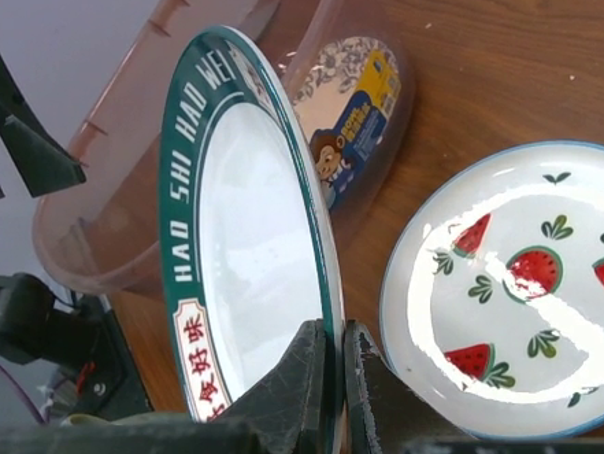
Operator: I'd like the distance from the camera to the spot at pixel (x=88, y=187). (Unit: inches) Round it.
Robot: roughly 24 inches
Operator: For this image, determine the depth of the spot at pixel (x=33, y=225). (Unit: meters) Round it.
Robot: roughly 0.55 meters
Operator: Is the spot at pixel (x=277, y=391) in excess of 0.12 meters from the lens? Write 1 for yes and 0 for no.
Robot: 0
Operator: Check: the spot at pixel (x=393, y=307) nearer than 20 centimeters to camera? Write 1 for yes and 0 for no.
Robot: 0
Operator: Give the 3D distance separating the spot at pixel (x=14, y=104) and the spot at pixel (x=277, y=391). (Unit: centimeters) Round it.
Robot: roughly 35 centimeters
